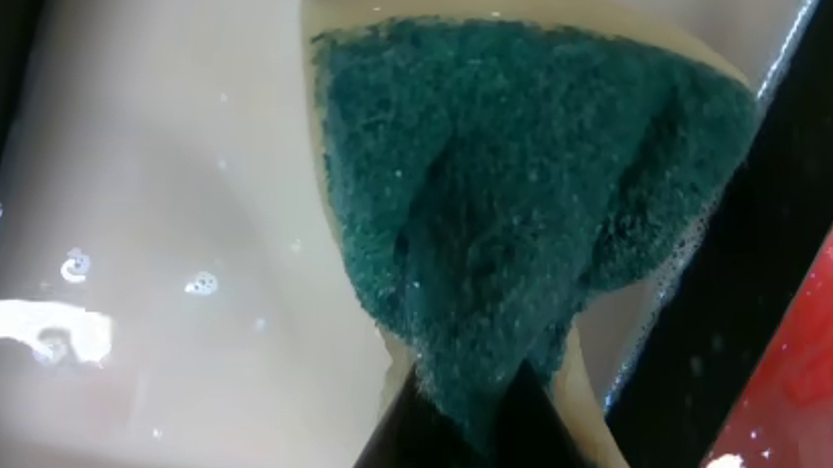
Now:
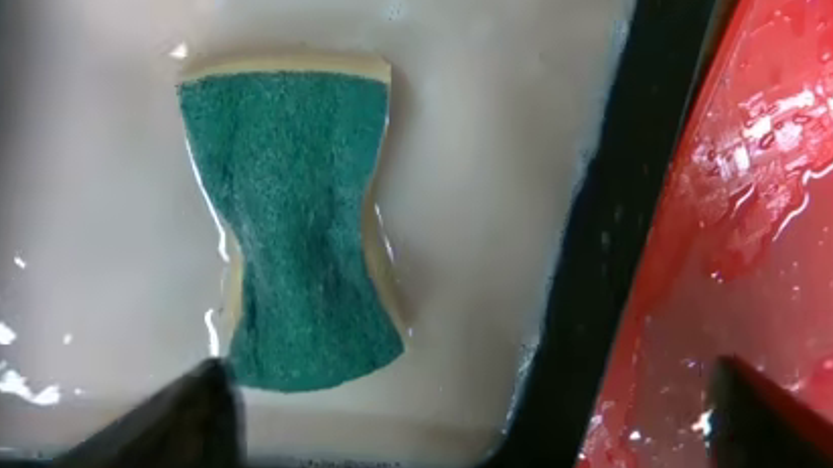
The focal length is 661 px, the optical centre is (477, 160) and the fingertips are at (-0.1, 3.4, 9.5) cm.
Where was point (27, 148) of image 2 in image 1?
[64, 164]
